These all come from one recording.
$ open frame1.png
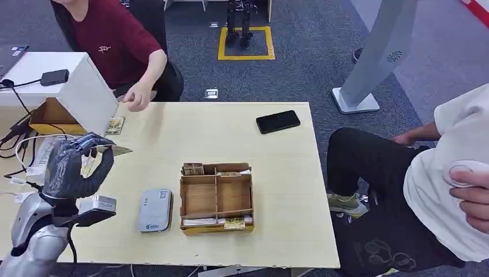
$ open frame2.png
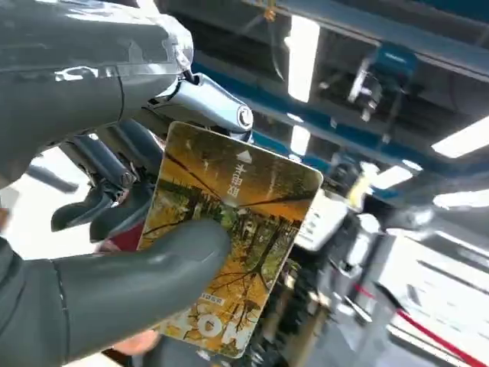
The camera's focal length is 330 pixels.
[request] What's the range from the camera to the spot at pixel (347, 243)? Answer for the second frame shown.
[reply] 1.98 metres
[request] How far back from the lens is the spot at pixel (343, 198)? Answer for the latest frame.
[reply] 2.11 metres
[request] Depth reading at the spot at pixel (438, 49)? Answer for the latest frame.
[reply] 2.22 metres
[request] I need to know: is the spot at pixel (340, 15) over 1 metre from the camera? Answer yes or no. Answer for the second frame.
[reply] yes
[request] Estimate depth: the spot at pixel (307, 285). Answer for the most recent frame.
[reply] 2.12 metres
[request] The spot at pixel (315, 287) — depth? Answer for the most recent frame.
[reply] 2.15 metres
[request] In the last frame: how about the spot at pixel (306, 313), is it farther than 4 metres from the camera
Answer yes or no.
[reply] no
